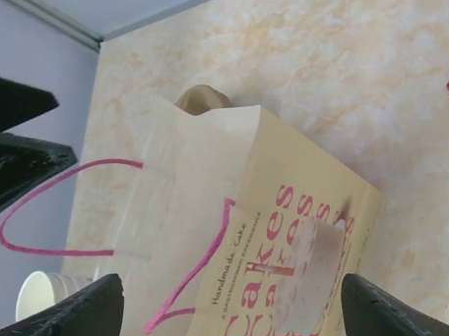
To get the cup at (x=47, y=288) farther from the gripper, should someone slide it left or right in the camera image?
left
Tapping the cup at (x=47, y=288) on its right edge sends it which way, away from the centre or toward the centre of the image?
away from the centre
